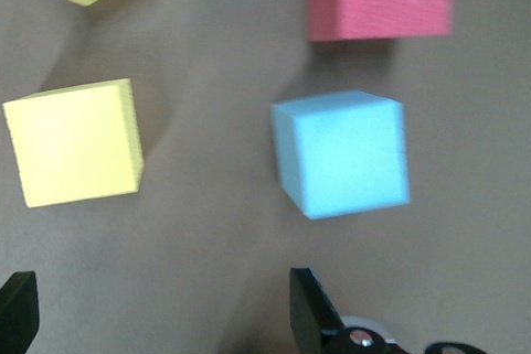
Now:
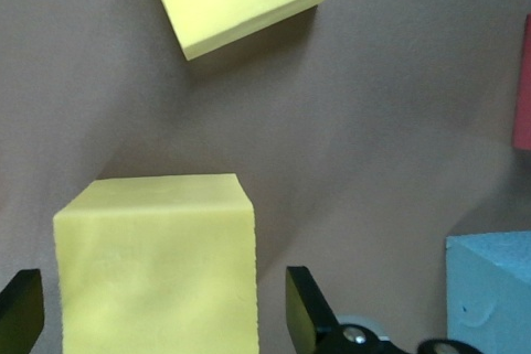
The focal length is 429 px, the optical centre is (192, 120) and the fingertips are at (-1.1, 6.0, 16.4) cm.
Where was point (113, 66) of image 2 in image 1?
[36, 16]
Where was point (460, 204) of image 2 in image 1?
[277, 81]
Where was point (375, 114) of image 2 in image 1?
[214, 29]
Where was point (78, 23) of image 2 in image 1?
out of view
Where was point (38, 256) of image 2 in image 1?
[5, 147]
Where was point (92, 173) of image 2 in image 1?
[34, 88]
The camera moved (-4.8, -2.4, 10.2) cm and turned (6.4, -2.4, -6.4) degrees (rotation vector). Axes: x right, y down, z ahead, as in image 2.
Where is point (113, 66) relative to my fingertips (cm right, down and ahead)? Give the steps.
In image 1: (36, 16)
Lens distortion: small
Without the rotation = (36, 16) rotated by (-6.4, 2.4, 6.4) degrees = (69, 52)
Parallax in x = 69 - 113 = -44 px
Pixels from centre = 69 - 192 = -123 px
Depth = (focal length * move right - pixels from centre * move ahead) / parallax = (429 * (-4.8) - (-123) * 10.2) / (-44) = (-2059.2 - (-1254.6)) / (-44) = -804.6 / (-44) = 18.3 cm
Right of the camera = (x - centre x) * depth / focal length = (113 - 192) * 18.3 / 429 = -3.4 cm
Down from the camera = (y - centre y) * depth / focal length = (66 - 120) * 18.3 / 429 = -2.3 cm
Offset = (right, down, depth) - fingertips = (-3.4, -2.3, 18.3) - (-1.1, 6.0, 16.4) = (-2.3, -8.3, 1.9) cm
Would the fingertips close on that exact spot? no
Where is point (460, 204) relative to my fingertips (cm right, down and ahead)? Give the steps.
In image 1: (277, 81)
Lens distortion: small
Without the rotation = (277, 81) rotated by (-6.4, 2.4, 6.4) degrees = (297, 140)
Parallax in x = 297 - 460 = -163 px
Pixels from centre = 297 - 192 = 105 px
Depth = (focal length * move right - pixels from centre * move ahead) / parallax = (429 * (-4.8) - 105 * 10.2) / (-163) = (-2059.2 - 1071) / (-163) = -3130.2 / (-163) = 19.2 cm
Right of the camera ≈ 12.2 cm
Down from the camera ≈ 3.8 cm
Offset = (right, down, depth) - fingertips = (12.2, 3.8, 19.2) - (-1.1, 6.0, 16.4) = (13.3, -2.2, 2.8) cm
Would the fingertips close on that exact spot? no
